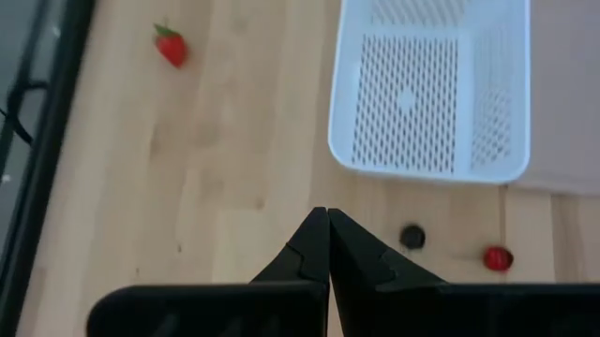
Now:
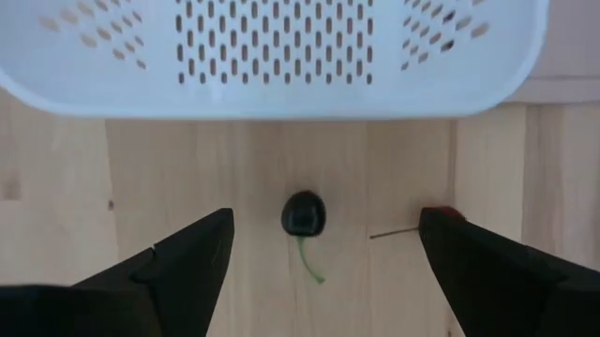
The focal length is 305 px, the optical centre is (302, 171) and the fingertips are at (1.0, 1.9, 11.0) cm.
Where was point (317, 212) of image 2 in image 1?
[421, 236]
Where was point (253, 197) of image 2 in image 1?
[383, 225]
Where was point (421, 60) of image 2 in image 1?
[481, 164]
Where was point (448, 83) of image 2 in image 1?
[493, 174]
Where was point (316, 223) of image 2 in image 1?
[420, 241]
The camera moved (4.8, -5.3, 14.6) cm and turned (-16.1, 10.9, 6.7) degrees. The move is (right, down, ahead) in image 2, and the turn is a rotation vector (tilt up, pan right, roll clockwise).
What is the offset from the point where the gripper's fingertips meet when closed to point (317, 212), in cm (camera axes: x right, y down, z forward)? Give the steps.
Match in image 1: (421, 236)
Lens distortion: small
Corrected for the turn = (421, 236) rotated by (16.1, -10.9, -6.7) degrees = (358, 138)
Disparity in y = 138 − 212 = -74 px
Pixels from centre = 138 − 171 = -33 px
Depth = (focal length × move down − pixels from centre × move ahead) ÷ disparity = (305 × (-5.3) − (-33) × 14.6) ÷ (-74) = (-1616.5 − (-481.8)) ÷ (-74) = -1134.7 ÷ (-74) = 15.3 cm
Right of the camera = (x − centre x) × depth ÷ focal length = (317 − 302) × 15.3 ÷ 305 = 0.8 cm
Down from the camera = (y − centre y) × depth ÷ focal length = (212 − 171) × 15.3 ÷ 305 = 2.1 cm
Offset = (right, down, depth) − fingertips = (0.8, 2.1, 15.3) − (1.0, 1.9, 11.0) = (-0.2, 0.2, 4.3) cm
Between the fingers? no
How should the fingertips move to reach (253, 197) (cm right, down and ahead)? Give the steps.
Match in image 1: (383, 225)
Lens distortion: small
Corrected for the turn = (383, 225) rotated by (16.1, -10.9, -6.7) degrees = (323, 132)
Disparity in x = 323 − 253 = 70 px
Pixels from centre = 323 − 302 = 21 px
Depth = (focal length × move right − pixels from centre × move ahead) ÷ disparity = (305 × 4.8 − 21 × 14.6) ÷ 70 = (1464 − 306.6) ÷ 70 = 1157.4 ÷ 70 = 16.5 cm
Right of the camera = (x − centre x) × depth ÷ focal length = (253 − 302) × 16.5 ÷ 305 = -2.7 cm
Down from the camera = (y − centre y) × depth ÷ focal length = (197 − 171) × 16.5 ÷ 305 = 1.4 cm
Offset = (right, down, depth) − fingertips = (-2.7, 1.4, 16.5) − (1.0, 1.9, 11.0) = (-3.7, -0.5, 5.5) cm
Between the fingers? no
